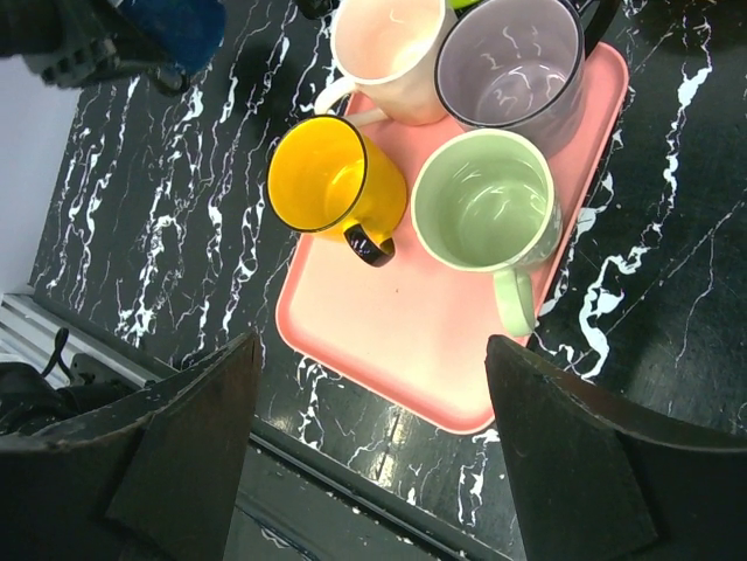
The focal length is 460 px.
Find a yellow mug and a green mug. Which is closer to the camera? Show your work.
Yellow mug: pixel (335, 187), depth ≈ 41.2 cm
Green mug: pixel (483, 207), depth ≈ 35.7 cm
Comparison: 35.7 < 41.2
Answer: green mug
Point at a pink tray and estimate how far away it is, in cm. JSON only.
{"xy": [403, 327], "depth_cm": 38.2}
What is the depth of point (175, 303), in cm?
50.7
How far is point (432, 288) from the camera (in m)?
0.374
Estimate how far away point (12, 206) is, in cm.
62.4
